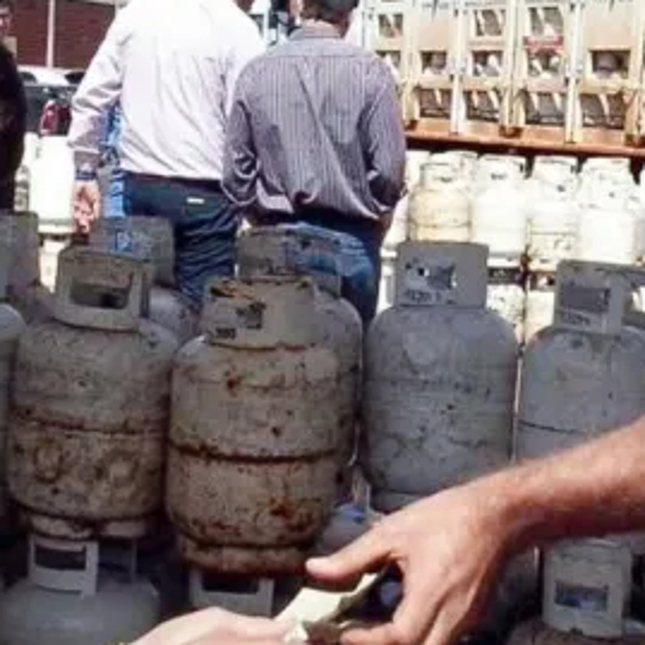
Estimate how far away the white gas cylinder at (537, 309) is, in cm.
689.8
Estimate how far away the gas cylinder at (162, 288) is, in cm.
364.6
